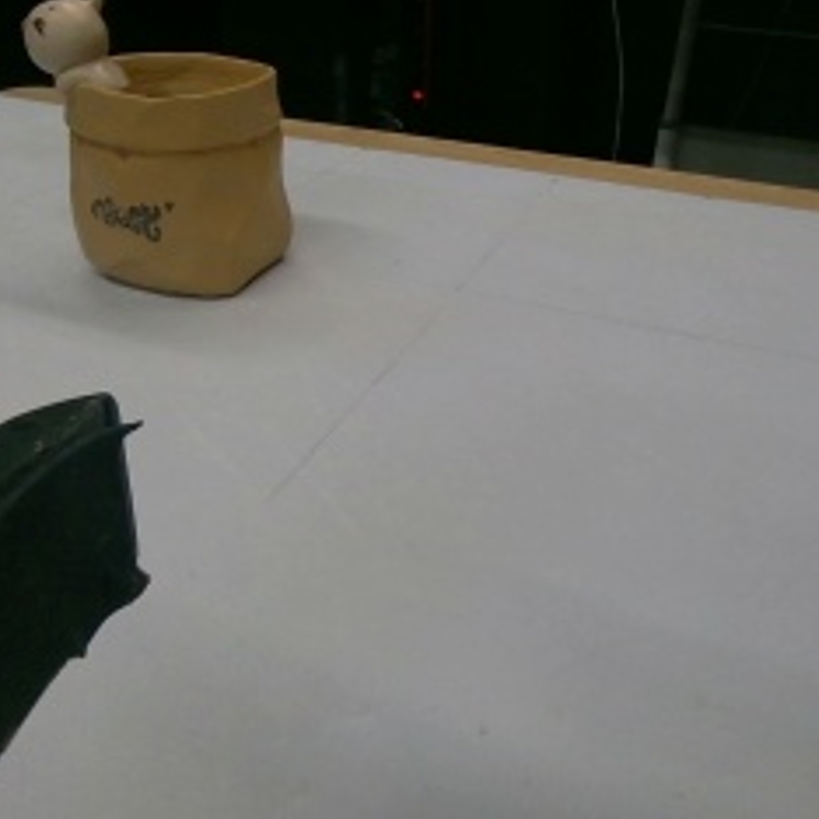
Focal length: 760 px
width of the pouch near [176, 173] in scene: 0.079 m
